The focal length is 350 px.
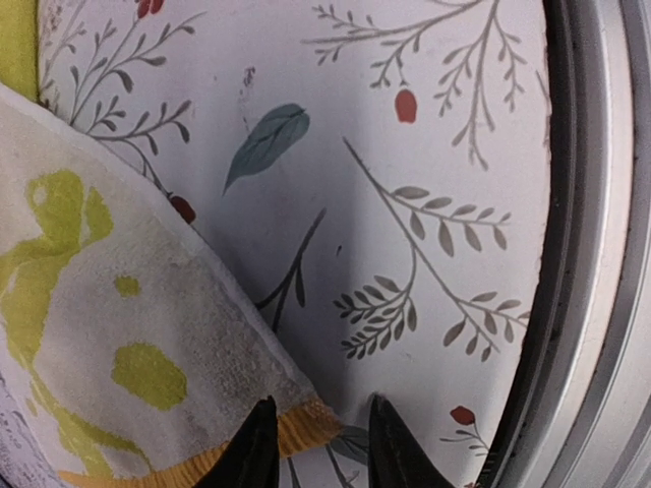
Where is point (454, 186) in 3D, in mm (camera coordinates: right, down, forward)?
(32, -13, 79)

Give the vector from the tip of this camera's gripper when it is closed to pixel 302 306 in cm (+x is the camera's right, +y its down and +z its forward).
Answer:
(-0.6, -3.3, 0.0)

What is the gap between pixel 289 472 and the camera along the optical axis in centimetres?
10.7

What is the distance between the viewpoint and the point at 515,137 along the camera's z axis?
0.073 metres

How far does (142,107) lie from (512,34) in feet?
0.362

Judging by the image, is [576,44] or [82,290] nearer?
[576,44]

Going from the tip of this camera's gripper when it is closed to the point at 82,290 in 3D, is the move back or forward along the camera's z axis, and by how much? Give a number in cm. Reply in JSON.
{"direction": "forward", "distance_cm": 1.9}

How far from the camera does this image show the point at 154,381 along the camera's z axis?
0.113 meters

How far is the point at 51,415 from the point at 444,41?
0.259 m

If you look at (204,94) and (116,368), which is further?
(116,368)

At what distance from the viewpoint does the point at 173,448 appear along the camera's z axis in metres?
0.119

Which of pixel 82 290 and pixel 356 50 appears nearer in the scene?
pixel 356 50

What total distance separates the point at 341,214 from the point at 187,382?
8.0cm

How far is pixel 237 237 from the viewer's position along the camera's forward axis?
9.5cm

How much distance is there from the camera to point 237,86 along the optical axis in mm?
88

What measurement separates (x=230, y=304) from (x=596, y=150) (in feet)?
0.360

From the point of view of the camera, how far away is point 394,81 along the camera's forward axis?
0.256 feet

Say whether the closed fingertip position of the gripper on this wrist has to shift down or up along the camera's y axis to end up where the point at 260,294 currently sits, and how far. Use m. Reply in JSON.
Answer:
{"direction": "up", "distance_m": 0.036}

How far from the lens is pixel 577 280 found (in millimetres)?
74

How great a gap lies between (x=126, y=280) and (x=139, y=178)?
35 millimetres

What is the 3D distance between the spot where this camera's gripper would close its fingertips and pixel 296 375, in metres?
0.014

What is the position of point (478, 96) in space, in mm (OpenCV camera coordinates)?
(38, -35, 74)

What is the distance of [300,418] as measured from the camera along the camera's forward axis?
9.8cm

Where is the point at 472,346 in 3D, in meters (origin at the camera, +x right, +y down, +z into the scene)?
(0.040, 0.029, 0.084)

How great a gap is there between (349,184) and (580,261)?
6.5 cm
